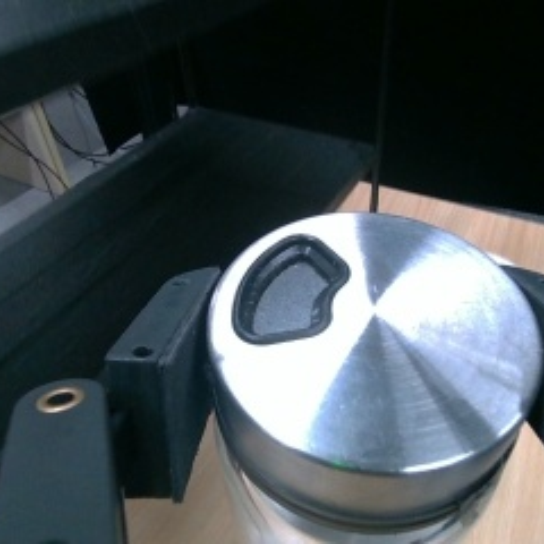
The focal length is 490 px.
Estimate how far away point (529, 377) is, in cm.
8.3
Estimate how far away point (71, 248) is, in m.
0.38
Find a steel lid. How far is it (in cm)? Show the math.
Position in the image: (377, 352)
Edge pixels: (214, 370), (540, 370)
Apparent size = 540 - 214 = 326 px
True size ≈ 5.6 cm
Distance = focal length × true size / apparent size = 490 × 5.6 / 326 = 8.4 cm
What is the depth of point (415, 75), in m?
1.12
